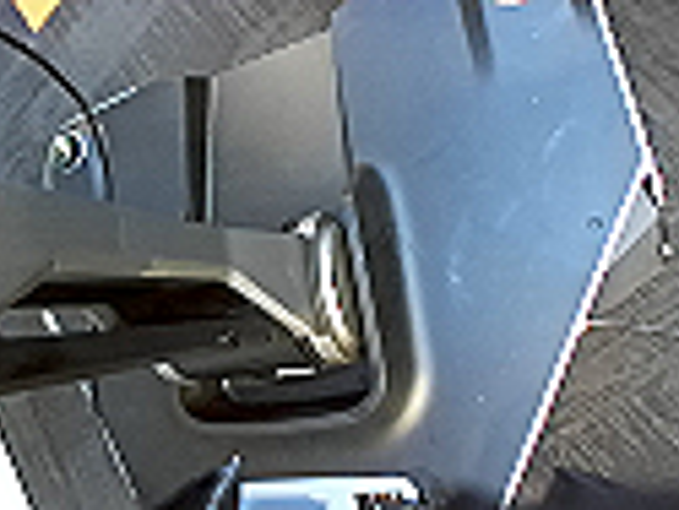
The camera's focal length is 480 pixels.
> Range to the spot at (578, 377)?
About 0.667 meters.
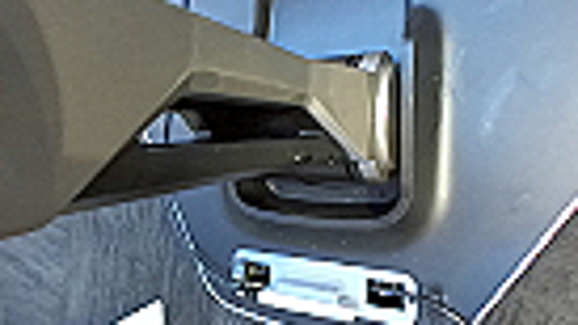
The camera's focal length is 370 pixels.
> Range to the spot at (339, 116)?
About 0.277 meters.
